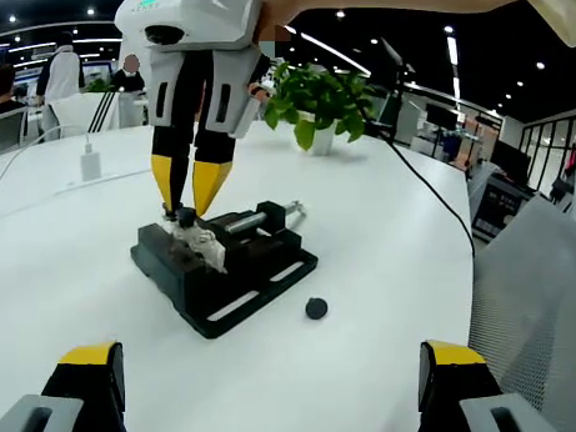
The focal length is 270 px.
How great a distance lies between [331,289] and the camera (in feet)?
0.80

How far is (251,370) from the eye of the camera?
0.15m

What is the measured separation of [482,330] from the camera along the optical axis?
0.684ft

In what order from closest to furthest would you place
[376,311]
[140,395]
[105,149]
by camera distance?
1. [140,395]
2. [376,311]
3. [105,149]

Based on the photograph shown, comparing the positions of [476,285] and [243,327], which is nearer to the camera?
[243,327]

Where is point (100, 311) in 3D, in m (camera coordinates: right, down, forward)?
(-0.147, 0.074, 0.160)

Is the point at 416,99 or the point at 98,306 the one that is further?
the point at 416,99

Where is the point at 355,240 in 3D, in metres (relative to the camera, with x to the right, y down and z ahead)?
(0.090, 0.031, 0.342)

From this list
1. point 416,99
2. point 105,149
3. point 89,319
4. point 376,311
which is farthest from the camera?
point 416,99

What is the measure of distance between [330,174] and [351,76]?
1.081ft

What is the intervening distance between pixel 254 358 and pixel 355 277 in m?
0.15

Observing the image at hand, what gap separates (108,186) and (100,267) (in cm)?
23.3

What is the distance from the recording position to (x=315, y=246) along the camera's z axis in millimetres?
311

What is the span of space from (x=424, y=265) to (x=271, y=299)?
219mm

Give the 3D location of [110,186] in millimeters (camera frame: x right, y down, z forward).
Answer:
(-299, -55, 374)

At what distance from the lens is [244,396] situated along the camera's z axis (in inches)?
5.21

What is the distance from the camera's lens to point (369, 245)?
33.8 cm

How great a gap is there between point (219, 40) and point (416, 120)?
18.522 feet

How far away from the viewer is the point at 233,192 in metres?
0.42

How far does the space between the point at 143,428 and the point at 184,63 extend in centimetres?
23.6

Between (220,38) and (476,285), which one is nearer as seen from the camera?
(220,38)

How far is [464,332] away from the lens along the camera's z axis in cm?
20.7

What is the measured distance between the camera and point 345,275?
26.8 cm
